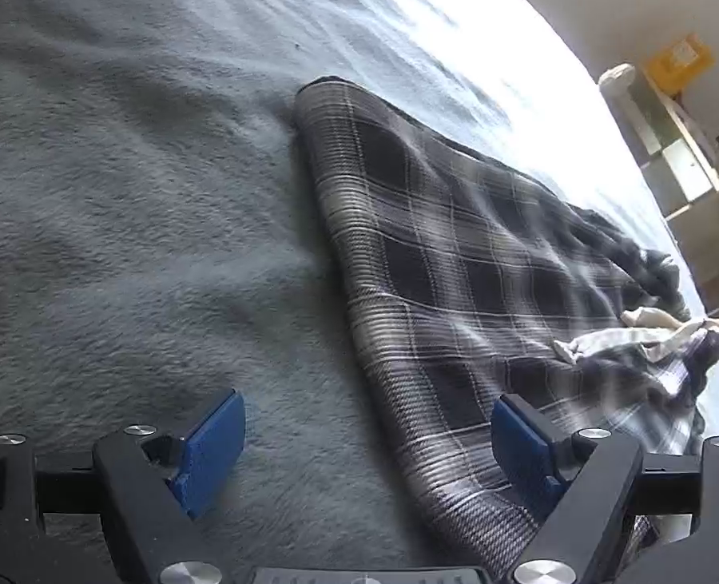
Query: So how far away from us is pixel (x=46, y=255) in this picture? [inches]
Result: about 5.4 in
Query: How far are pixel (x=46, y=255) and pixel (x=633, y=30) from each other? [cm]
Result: about 245.9 cm
